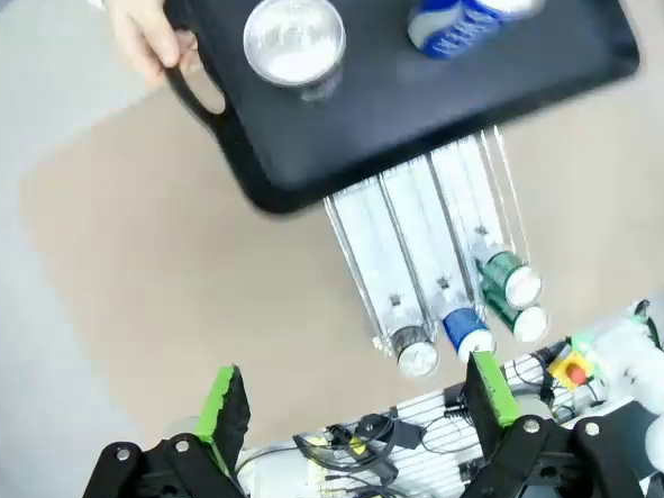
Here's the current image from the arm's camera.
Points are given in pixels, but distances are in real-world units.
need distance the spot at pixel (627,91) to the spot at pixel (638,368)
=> 52.8 cm
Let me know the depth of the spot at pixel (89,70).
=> 49.9 cm
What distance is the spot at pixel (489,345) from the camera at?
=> 46.5 cm
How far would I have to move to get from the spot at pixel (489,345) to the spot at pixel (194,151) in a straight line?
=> 46.9 cm
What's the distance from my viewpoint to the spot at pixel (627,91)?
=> 51.0 cm
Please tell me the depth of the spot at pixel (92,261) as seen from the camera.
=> 57.8 cm
